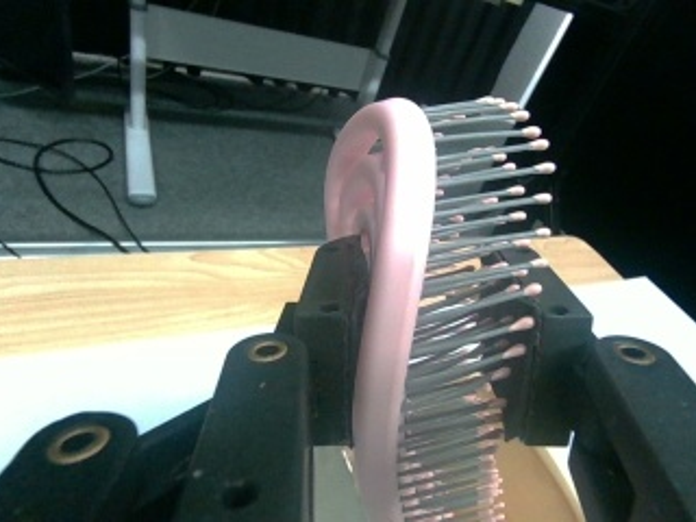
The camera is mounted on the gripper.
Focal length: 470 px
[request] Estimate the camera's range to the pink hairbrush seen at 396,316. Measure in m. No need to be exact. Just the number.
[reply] 0.07
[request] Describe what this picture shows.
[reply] A black two-jaw gripper holds a pink hairbrush with grey, pink-tipped bristles above a wooden and white surface, with a grey carpet, a black cable and metal legs in the background.
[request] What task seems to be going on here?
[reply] Gripping or picking up a hairbrush
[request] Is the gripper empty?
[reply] No, it isn't.
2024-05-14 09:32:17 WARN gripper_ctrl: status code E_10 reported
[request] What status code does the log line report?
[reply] E_10
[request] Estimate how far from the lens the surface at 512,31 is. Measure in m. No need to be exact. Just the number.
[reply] 2.15
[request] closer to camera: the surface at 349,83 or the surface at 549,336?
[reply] surface at 549,336
